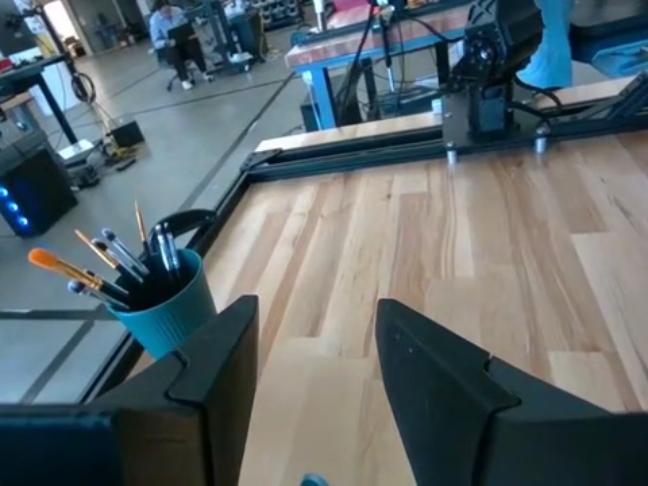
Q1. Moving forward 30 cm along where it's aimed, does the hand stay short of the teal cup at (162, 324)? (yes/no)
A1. no

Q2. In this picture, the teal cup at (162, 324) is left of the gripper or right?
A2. left

